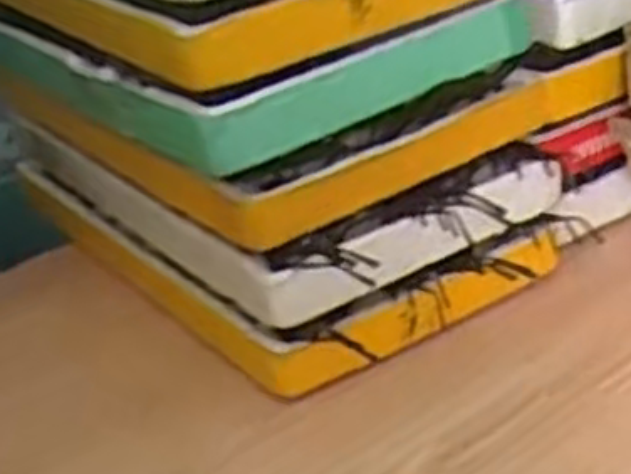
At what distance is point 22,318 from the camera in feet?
4.33

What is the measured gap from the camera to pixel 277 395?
1.10 m

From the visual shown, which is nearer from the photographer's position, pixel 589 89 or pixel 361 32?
pixel 361 32

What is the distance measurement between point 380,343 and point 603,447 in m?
0.25

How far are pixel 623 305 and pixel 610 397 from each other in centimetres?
16.3

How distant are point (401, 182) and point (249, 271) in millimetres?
177

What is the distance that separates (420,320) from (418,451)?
17.1cm

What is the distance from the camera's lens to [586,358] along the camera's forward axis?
1117 mm

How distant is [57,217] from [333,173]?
60.6 centimetres

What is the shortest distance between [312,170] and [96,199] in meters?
0.40

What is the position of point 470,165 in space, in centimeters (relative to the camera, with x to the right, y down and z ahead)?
(16.1, -7.4, 118.6)

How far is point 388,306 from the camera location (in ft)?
3.76

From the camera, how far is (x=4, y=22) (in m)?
1.50

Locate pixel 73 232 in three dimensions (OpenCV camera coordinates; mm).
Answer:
(-316, -6, 1520)

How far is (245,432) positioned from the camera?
42.55 inches

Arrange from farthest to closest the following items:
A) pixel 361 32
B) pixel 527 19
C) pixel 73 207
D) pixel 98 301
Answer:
1. pixel 73 207
2. pixel 98 301
3. pixel 527 19
4. pixel 361 32

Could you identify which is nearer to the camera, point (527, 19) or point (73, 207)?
point (527, 19)

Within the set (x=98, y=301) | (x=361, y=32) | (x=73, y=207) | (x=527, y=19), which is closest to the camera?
(x=361, y=32)

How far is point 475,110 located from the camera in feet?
3.85

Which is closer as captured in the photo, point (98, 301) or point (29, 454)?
point (29, 454)

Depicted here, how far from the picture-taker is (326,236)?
43.47 inches

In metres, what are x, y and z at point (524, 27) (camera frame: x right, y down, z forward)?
(0.207, -0.207, 1.134)

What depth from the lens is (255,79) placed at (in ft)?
3.23
